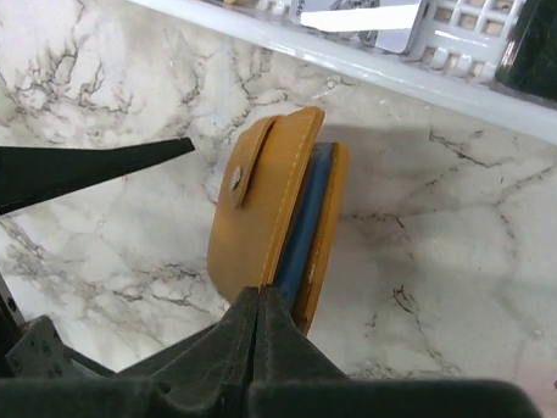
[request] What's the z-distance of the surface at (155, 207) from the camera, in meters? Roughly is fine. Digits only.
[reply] 0.29
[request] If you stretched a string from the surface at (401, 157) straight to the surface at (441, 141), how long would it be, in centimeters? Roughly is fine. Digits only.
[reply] 2
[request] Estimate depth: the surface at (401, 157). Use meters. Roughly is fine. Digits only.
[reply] 0.20
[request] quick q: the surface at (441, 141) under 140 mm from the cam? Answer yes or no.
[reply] No
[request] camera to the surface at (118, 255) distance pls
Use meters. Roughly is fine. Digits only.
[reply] 0.32
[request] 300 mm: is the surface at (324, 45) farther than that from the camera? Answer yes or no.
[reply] No
